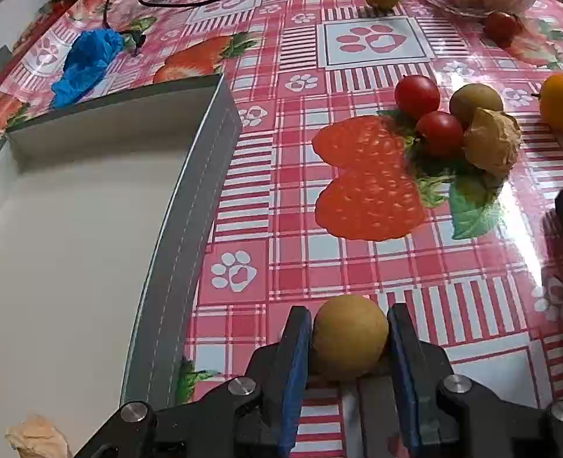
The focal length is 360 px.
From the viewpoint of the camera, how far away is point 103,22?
382 mm

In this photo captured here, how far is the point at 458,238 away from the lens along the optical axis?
130 millimetres

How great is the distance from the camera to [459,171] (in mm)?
146

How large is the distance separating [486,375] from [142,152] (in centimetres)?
20.0

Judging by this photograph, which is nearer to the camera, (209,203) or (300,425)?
(300,425)

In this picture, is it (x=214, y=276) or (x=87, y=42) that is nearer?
(x=214, y=276)

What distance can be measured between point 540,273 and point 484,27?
19.1 centimetres

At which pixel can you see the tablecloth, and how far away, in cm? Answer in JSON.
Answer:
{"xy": [474, 296], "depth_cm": 11.7}

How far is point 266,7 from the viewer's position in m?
0.28

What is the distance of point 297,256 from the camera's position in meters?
0.14

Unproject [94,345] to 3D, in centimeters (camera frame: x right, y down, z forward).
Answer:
(-8.4, 5.0, 13.9)

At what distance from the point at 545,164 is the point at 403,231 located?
83mm

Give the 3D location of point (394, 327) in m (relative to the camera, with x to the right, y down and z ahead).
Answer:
(0.033, 0.029, 0.100)

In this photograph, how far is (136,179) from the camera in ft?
0.61

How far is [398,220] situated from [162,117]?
0.14 metres

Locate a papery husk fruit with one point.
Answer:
[37, 447]

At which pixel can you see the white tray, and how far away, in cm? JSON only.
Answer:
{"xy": [168, 237], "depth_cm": 12.0}

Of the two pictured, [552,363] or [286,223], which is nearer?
[552,363]

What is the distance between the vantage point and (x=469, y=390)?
0.07m

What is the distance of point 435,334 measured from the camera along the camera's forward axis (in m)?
0.11
